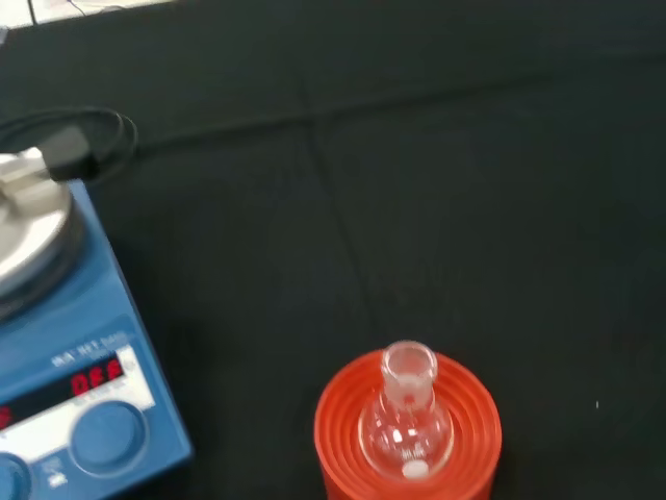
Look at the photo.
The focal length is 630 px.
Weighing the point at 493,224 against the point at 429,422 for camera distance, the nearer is the point at 429,422.
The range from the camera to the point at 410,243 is 19.2 inches.
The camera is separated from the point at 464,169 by 21.5 inches.
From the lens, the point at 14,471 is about 13.2 inches away.
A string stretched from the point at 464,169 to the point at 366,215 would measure 3.9 inches.
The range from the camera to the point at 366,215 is 20.2 inches.
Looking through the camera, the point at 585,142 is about 22.0 inches away.
